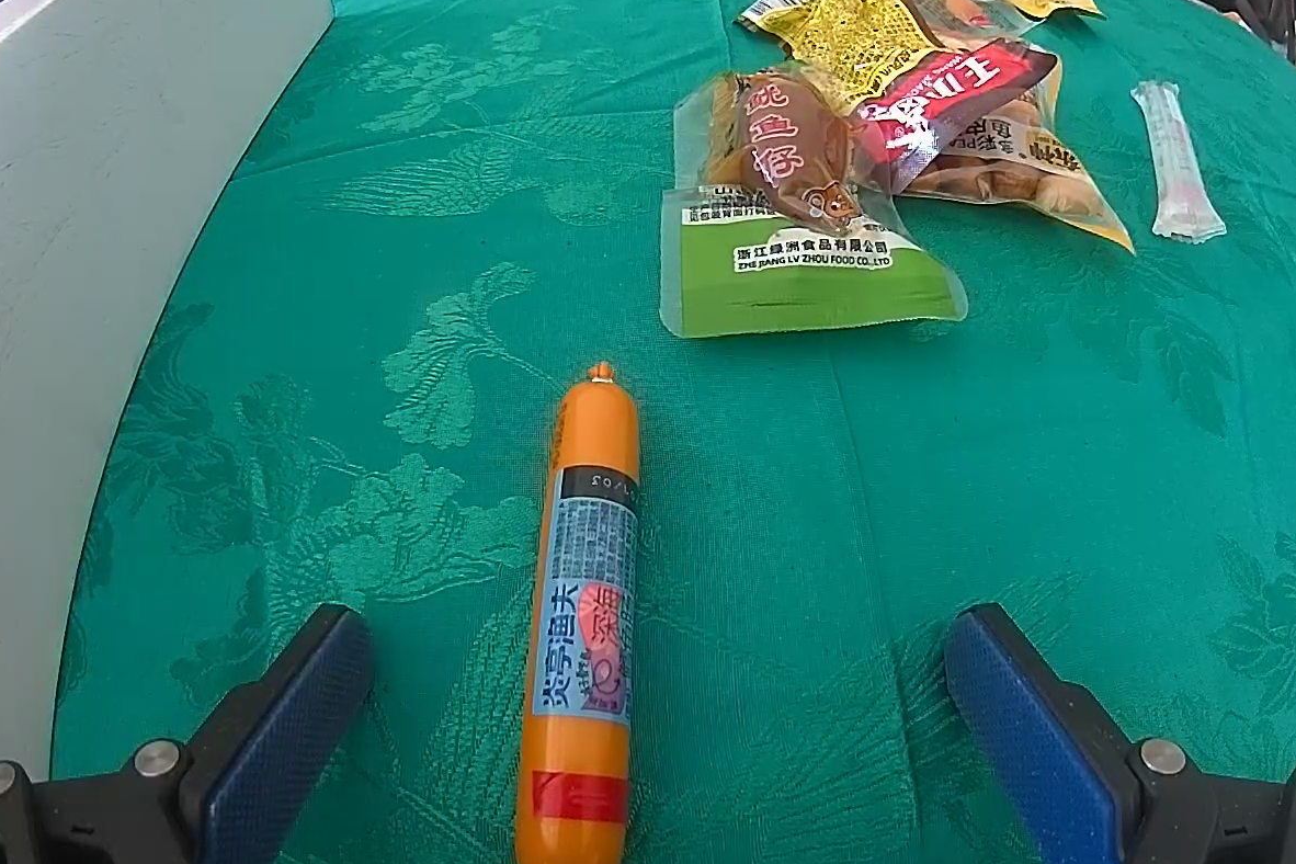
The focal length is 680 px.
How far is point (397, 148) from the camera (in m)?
0.203
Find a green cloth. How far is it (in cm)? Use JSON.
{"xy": [1154, 452], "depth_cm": 13.1}
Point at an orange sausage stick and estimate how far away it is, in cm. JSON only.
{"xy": [569, 833], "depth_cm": 8.1}
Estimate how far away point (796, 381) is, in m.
0.144
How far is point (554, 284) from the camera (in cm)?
16.2
